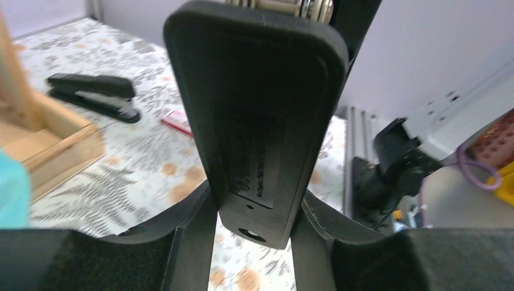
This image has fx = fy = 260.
Range to the black stapler, in centimeters? A rough figure will do. Number only. -> 42
How long does the black stapler measure from end to end, in centimeters? A rough figure will do. Number only. -> 13
